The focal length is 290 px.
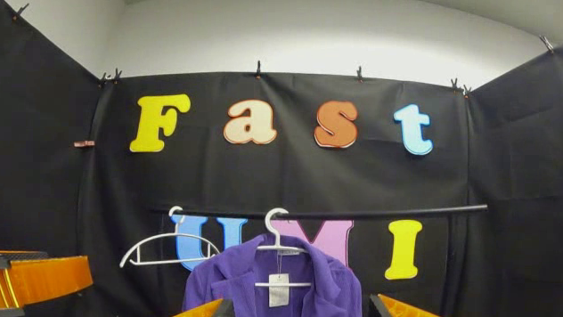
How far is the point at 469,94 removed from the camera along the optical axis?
4.094 ft

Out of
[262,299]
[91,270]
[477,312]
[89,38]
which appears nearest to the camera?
[262,299]

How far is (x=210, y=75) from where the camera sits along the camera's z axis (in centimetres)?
125.9

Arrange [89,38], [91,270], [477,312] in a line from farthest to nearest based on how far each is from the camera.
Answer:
[89,38] > [91,270] > [477,312]

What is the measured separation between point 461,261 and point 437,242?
16.8cm

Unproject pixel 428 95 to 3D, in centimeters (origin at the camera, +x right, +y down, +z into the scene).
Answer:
(72.9, -36.4, 125.5)

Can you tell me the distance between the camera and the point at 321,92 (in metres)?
1.24

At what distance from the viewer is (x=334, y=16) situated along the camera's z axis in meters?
1.81

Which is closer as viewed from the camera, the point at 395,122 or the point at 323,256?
the point at 323,256

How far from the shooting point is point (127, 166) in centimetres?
111.6

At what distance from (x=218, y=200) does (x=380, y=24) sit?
5.832 feet

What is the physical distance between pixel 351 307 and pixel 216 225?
26.42 inches

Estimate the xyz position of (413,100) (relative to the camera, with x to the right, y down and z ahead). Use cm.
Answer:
(63.2, -32.5, 124.2)

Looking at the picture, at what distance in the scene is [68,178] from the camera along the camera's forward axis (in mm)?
979

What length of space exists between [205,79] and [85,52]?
1075mm

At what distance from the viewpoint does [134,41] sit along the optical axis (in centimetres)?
171.6

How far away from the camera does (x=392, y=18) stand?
1827 mm

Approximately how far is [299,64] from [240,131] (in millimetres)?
762

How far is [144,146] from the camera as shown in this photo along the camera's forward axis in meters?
1.14

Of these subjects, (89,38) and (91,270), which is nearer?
(91,270)

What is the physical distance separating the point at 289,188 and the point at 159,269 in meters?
0.66

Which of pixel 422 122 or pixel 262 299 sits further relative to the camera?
pixel 422 122

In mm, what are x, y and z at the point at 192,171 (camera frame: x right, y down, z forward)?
(-361, 57, 1118)
